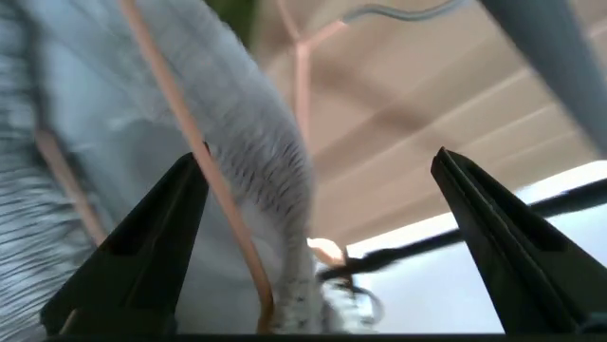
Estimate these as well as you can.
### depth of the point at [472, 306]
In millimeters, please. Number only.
1019

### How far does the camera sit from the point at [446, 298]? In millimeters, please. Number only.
1097

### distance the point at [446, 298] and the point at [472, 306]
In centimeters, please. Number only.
9.5

